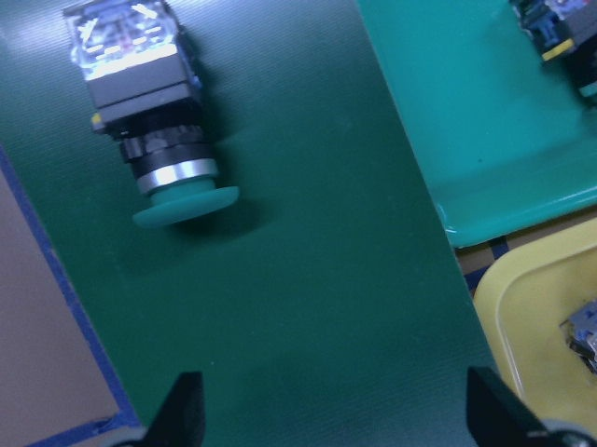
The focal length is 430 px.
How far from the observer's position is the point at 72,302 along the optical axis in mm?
251

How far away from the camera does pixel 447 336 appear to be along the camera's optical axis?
0.602 ft

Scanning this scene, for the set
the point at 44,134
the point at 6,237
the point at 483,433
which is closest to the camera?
the point at 483,433

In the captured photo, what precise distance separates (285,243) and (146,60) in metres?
0.084

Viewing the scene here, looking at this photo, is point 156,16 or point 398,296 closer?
point 156,16

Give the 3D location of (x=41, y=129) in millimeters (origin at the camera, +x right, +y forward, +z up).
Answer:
(-102, 170, 37)

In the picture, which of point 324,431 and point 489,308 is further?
point 489,308

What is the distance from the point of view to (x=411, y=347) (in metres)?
0.184

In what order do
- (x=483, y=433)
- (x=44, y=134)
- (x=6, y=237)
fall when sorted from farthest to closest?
(x=6, y=237) → (x=44, y=134) → (x=483, y=433)

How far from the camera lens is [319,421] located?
0.187 meters

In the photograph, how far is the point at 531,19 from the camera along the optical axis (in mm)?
227

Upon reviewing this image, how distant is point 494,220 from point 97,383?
9.58 inches

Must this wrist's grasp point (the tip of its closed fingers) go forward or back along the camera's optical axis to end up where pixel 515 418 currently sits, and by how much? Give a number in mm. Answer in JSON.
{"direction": "back", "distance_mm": 49}

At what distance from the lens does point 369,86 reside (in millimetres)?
170

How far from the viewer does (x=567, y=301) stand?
256mm

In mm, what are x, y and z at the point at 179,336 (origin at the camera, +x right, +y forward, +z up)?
(-50, 181, -47)

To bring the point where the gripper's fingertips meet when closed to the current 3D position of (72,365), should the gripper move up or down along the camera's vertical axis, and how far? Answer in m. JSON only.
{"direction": "down", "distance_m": 0.026}

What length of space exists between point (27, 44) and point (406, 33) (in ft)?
0.591

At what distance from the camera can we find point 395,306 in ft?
0.596

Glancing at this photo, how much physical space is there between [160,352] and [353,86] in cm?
13.4

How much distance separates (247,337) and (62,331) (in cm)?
13.7

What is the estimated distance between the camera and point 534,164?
0.803 ft

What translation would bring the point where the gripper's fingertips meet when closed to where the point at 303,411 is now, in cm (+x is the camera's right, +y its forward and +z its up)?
(-1.0, 2.6, -2.3)

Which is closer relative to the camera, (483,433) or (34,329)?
(483,433)

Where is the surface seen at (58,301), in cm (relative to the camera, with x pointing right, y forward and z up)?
(-14.0, 25.0, -4.5)

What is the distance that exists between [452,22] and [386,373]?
0.612 ft

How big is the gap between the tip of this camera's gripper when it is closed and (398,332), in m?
0.039
